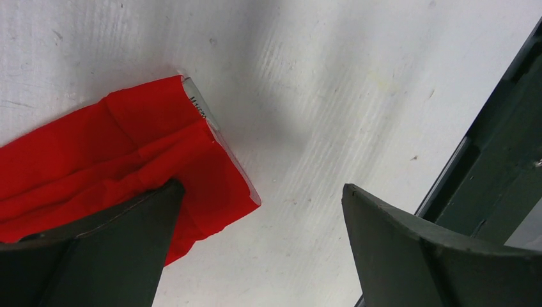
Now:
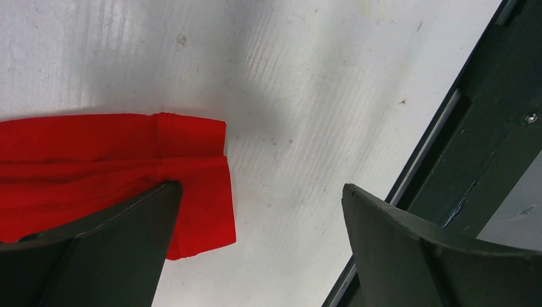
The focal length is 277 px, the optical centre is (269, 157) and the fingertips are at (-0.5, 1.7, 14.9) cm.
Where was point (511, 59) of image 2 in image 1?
[519, 111]
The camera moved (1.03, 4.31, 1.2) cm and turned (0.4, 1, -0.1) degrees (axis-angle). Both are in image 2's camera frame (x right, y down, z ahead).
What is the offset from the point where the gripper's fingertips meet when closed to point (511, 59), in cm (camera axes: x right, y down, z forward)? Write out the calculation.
In image 1: (519, 111)
Lens distortion: small
With the camera's turn undone = (519, 111) rotated by (-0.4, -1, 0.1) degrees = (510, 114)
Shift in y = 114 − 59 = 55 px
Pixels from centre = 114 − 157 = -43 px
Depth = (focal length × move down − pixels from centre × move ahead) ÷ shift = (277 × 4.31 − (-43) × 1.2) ÷ 55 = (1193.87 − (-51.6)) ÷ 55 = 1245.47 ÷ 55 = 22.6 cm
Right of the camera ≈ 20.0 cm
Down from the camera ≈ -8.1 cm
From the fingertips = (right, down, depth) − fingertips = (20.0, -8.1, 22.6) − (-0.5, 1.7, 14.9) = (20.5, -9.8, 7.7) cm
If I closed now, would that point be between the fingertips? no
